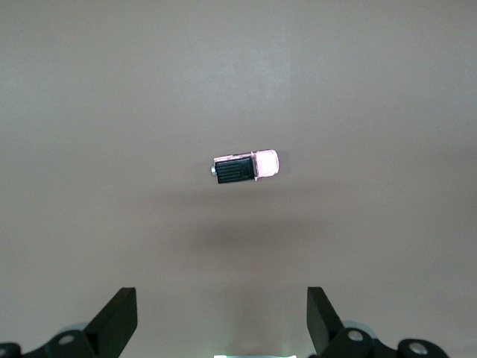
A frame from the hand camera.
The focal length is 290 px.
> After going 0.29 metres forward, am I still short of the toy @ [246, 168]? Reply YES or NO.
YES
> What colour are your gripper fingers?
Black
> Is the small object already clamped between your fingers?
No, it's lying beyond them, not held.
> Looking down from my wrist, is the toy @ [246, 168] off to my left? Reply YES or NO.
NO
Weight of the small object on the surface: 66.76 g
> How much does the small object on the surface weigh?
66.76 g
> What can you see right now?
A small object that looks like a toy vehicle lies on a plain greyish surface, with two black gripper fingers at the bottom of the view.
